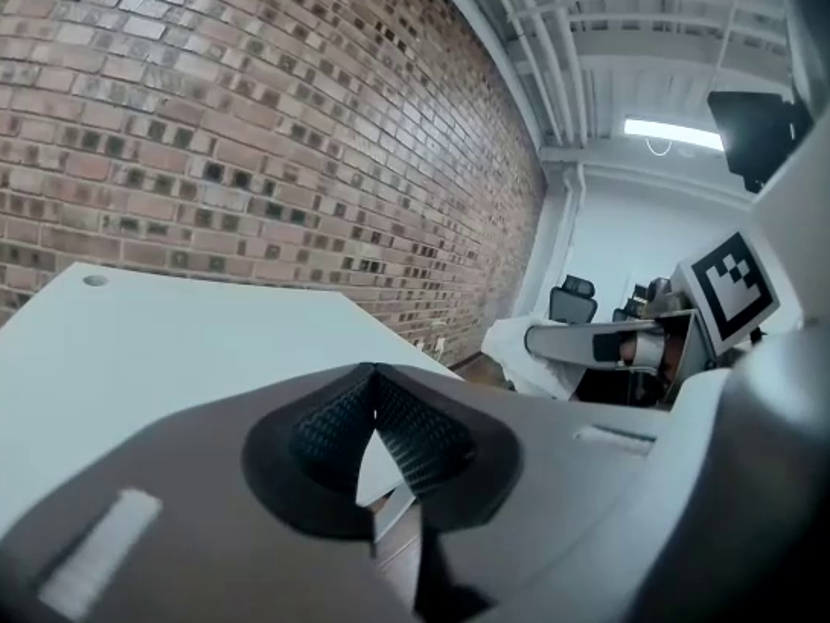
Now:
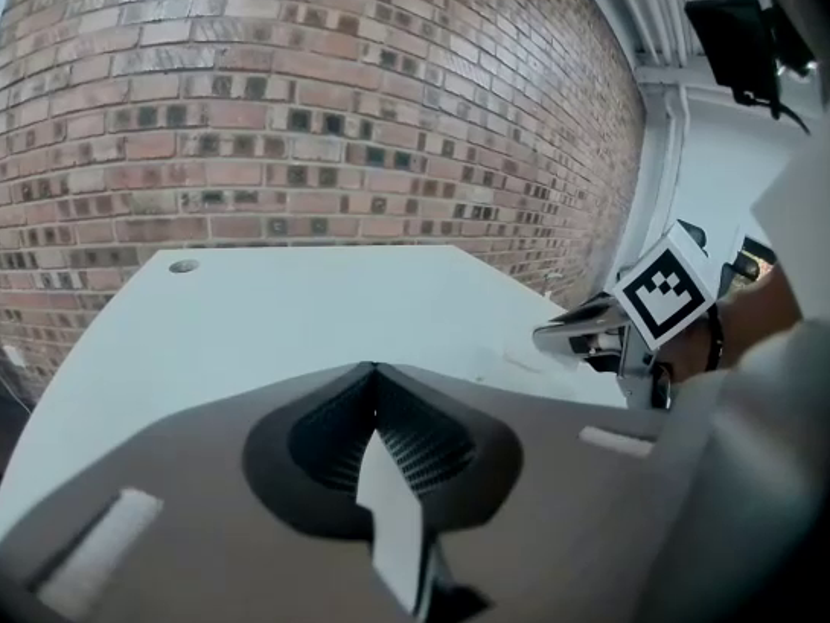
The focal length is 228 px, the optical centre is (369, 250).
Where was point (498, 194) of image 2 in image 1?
[386, 251]
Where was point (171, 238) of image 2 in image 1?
[87, 253]
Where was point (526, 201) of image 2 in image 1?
[413, 259]
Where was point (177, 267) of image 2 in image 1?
[89, 280]
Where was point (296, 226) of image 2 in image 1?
[196, 261]
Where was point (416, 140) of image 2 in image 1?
[312, 201]
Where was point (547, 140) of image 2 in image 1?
[436, 209]
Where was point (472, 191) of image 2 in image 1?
[361, 247]
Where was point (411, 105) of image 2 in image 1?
[312, 172]
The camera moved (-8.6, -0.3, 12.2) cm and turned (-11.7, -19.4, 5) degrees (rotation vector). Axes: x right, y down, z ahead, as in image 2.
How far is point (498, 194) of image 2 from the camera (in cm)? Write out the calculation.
Same point in image 1: (386, 251)
Lens distortion: too large to triangulate
Estimated depth: about 74.1 cm
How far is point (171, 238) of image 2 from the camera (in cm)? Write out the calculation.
Same point in image 1: (87, 253)
Lens distortion: too large to triangulate
Estimated depth: about 41.9 cm
